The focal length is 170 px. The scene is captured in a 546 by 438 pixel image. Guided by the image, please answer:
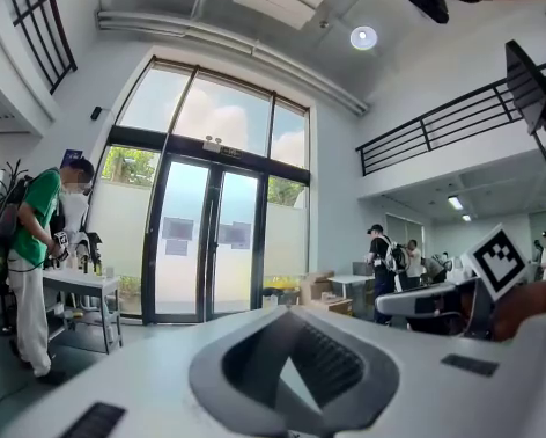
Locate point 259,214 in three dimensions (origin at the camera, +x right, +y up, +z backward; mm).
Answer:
(-216, 66, -2812)

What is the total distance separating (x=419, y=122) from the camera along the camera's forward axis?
241.6 centimetres

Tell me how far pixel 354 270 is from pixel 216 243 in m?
2.448

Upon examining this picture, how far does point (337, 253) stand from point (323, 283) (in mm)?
777

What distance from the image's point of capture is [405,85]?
8.631 ft

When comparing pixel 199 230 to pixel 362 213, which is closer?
pixel 199 230

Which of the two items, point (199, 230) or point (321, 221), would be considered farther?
point (321, 221)

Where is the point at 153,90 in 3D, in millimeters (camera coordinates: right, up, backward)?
(-2104, 2183, -2322)

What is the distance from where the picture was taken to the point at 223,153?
8.814ft

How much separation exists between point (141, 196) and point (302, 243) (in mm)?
2643

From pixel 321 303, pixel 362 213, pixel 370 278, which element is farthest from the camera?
pixel 362 213

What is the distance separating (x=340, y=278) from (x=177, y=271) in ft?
7.995

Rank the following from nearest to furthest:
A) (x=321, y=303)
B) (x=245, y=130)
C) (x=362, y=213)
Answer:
(x=321, y=303) → (x=245, y=130) → (x=362, y=213)

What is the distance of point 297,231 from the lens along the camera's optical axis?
3.078 meters

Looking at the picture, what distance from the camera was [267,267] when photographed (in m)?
2.735

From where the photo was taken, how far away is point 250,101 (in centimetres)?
309.7

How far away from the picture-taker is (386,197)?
3.990 m

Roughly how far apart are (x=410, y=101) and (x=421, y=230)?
4.788m

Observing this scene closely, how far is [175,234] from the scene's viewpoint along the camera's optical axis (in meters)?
2.289

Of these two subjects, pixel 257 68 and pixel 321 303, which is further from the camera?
pixel 257 68

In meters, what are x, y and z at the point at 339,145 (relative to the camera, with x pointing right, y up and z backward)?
(1.441, 1.632, -3.498)

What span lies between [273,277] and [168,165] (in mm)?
2365

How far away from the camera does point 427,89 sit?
2205mm
